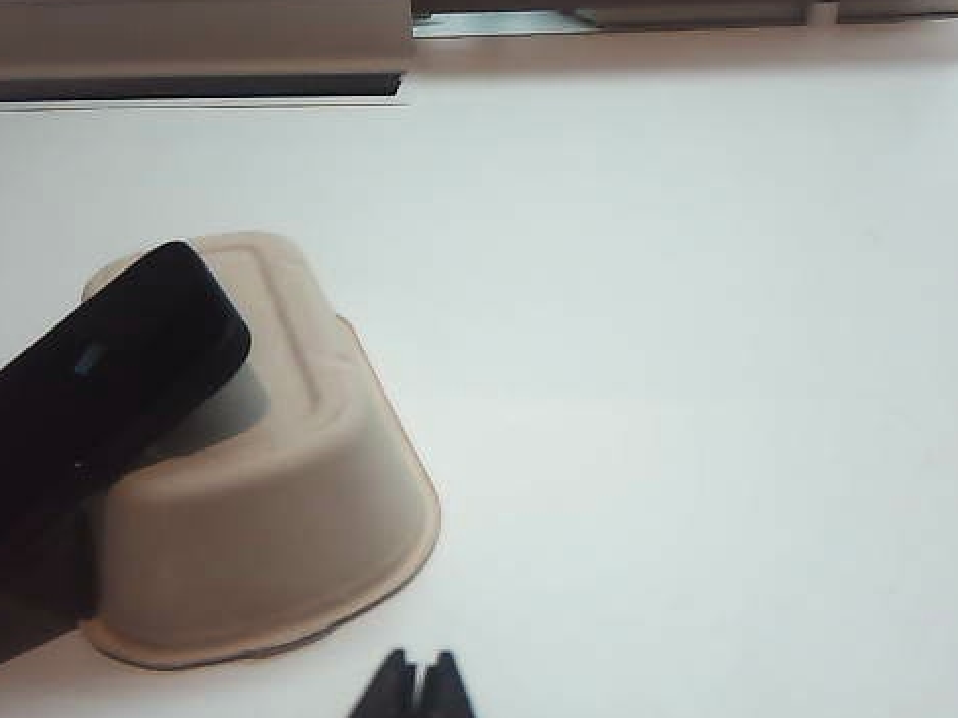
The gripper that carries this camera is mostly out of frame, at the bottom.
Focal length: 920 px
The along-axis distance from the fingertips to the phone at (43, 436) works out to 15.1 cm.
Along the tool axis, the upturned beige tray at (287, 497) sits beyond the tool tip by 13.7 cm.
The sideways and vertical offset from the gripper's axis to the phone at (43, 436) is 13.1 cm left and 8.7 cm down.
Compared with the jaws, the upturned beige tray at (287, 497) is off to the left.
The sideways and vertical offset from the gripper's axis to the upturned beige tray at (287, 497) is 5.7 cm left and 9.7 cm down.
